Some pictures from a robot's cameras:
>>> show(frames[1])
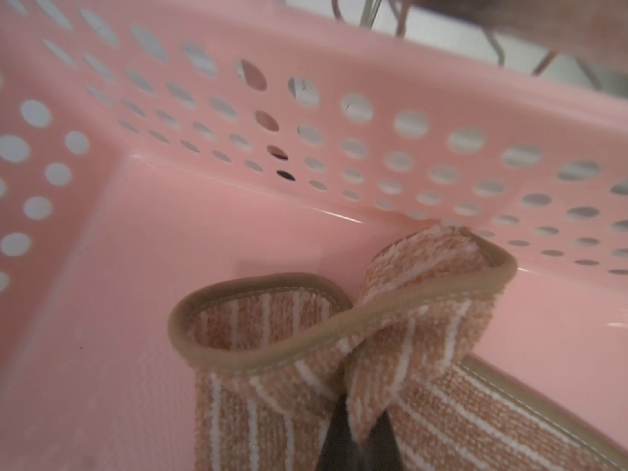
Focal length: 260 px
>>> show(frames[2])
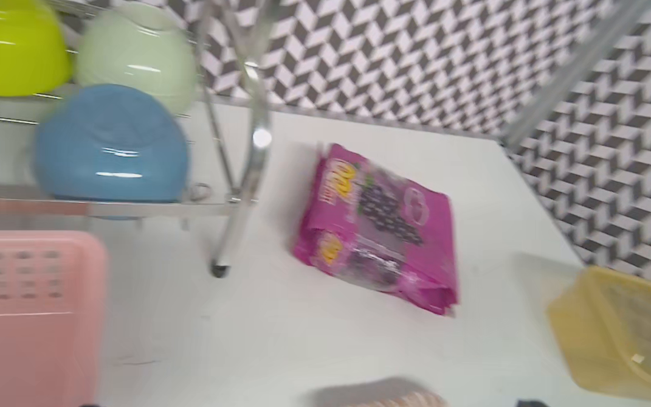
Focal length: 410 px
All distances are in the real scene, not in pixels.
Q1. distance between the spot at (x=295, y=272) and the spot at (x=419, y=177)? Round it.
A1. approx 29 centimeters

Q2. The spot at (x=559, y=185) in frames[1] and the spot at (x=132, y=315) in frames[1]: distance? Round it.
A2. ~16 centimeters

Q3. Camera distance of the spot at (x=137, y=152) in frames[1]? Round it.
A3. It's roughly 13 centimeters from the lens.

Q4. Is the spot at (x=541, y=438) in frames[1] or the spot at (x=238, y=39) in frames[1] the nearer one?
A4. The closer one is the spot at (x=238, y=39) in frames[1].

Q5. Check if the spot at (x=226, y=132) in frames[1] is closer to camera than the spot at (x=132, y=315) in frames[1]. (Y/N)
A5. Y

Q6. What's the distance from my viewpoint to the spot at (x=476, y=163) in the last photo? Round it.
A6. About 72 centimeters.

